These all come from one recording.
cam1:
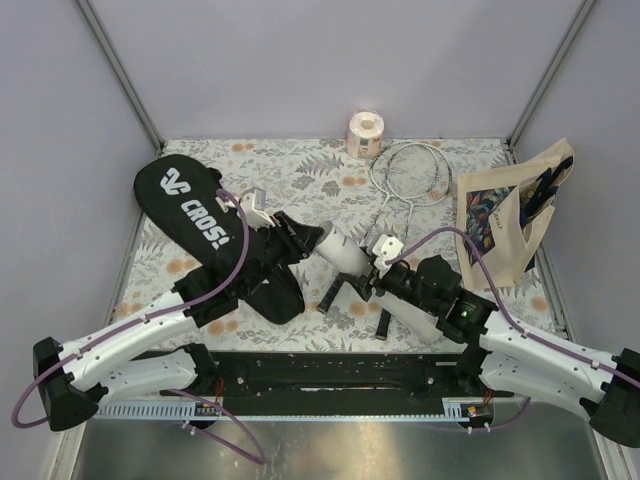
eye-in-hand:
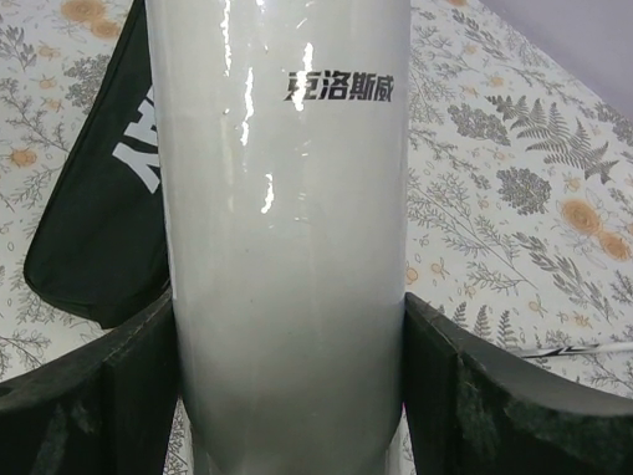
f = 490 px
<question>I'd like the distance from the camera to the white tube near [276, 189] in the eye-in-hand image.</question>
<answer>Somewhere near 9.3 centimeters.</answer>
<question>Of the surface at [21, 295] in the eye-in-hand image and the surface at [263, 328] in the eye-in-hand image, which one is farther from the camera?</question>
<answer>Probably the surface at [21, 295] in the eye-in-hand image.</answer>
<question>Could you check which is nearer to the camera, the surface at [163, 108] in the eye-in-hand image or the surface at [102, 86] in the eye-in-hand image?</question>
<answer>The surface at [163, 108] in the eye-in-hand image, I think.</answer>
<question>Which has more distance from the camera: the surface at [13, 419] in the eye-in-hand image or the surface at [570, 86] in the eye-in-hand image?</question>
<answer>The surface at [570, 86] in the eye-in-hand image, I'd say.</answer>
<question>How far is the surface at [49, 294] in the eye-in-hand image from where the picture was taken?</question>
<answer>I'd say 32.7 centimeters.</answer>
